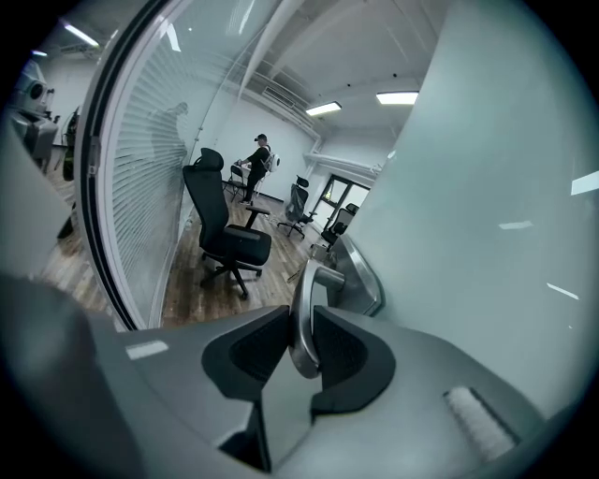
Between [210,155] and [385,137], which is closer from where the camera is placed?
[210,155]

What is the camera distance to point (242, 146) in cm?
291.4

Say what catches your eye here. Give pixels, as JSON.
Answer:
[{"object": "person", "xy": [255, 163]}, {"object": "handle", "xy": [305, 313]}]

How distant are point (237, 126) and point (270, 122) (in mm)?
834

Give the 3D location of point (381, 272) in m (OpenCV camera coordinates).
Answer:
(0.086, 0.037, 0.137)

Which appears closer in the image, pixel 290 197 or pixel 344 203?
pixel 290 197

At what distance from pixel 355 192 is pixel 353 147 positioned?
1.092m

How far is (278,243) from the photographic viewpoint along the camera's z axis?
2.151 m

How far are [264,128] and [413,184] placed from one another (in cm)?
395.6

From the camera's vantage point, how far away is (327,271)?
14.9cm

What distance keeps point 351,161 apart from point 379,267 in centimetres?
312.1

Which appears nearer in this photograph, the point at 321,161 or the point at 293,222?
the point at 293,222

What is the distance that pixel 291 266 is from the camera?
1.802m

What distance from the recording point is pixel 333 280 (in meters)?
0.149

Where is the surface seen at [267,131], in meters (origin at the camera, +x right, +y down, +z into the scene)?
(-0.847, -2.656, 2.977)

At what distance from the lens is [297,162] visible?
381.7cm

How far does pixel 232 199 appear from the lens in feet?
9.088

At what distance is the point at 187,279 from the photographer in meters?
0.923
